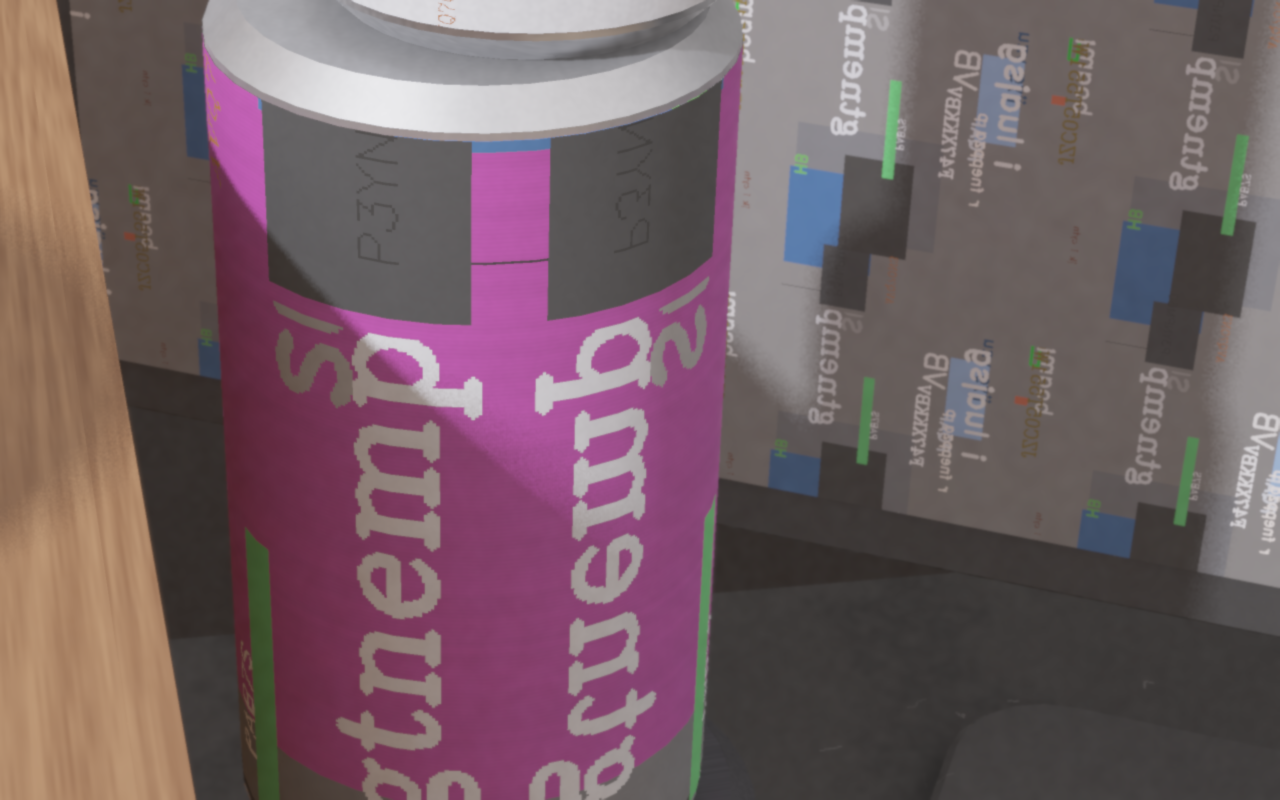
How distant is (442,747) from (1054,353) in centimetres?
18.3

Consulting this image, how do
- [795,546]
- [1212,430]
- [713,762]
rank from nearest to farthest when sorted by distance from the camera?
[713,762], [1212,430], [795,546]

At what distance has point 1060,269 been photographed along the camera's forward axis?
479mm

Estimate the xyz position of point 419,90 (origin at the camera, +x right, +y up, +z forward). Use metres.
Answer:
(-0.025, 0.035, 0.301)

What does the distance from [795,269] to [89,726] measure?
307 mm

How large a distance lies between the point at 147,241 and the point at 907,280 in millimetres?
156

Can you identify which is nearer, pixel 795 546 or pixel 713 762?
pixel 713 762

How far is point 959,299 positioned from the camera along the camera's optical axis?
0.49 m

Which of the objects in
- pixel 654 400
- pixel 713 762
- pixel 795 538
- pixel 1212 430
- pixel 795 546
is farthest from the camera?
pixel 795 546

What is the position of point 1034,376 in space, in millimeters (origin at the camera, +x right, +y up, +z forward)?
(72, 4, 491)

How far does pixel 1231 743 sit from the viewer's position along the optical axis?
62.1cm

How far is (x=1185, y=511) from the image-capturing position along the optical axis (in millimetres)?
495

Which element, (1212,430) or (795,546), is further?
(795,546)

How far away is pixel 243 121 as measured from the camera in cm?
31.3

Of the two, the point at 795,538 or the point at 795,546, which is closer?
the point at 795,538

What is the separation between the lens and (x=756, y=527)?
527 mm

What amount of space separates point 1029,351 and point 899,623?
19.7 centimetres

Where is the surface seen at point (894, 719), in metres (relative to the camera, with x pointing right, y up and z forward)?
(0.061, -0.077, 0.641)

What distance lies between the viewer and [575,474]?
32.6 centimetres

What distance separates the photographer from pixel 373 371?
0.32 meters

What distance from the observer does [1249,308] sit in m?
0.47

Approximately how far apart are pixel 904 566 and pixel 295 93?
2.035 ft
